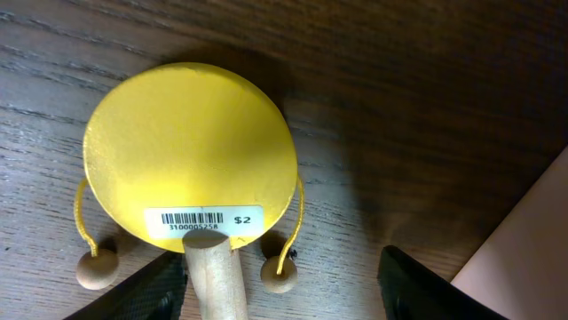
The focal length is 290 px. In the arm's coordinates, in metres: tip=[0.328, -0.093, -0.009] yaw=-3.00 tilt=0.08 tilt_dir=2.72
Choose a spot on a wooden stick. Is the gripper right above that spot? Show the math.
Wooden stick: at (214, 261)
Going straight down, the gripper lands at: (282, 262)
Offset right in the picture ≈ -0.018 m
Offset up in the picture ≈ 0.017 m
Picture right, in the arm's axes = (cos(yaw), sin(yaw)) = (cos(-3.00), sin(-3.00)) = (-0.990, -0.141)
Picture up, in the arm's axes = (-sin(yaw), cos(yaw)) = (0.141, -0.990)
Move = offset right × picture right + offset up × picture up = -0.018 × (-0.990, -0.141) + 0.017 × (0.141, -0.990) = (0.020, -0.014) m
Target = tip + move = (0.328, -0.093) + (0.020, -0.014) = (0.348, -0.107) m
Distance to move = √(0.020² + (-0.014)²) = 0.024 m
Lined up (within 0.02 m)? 0.024 ≥ 0.02, so no
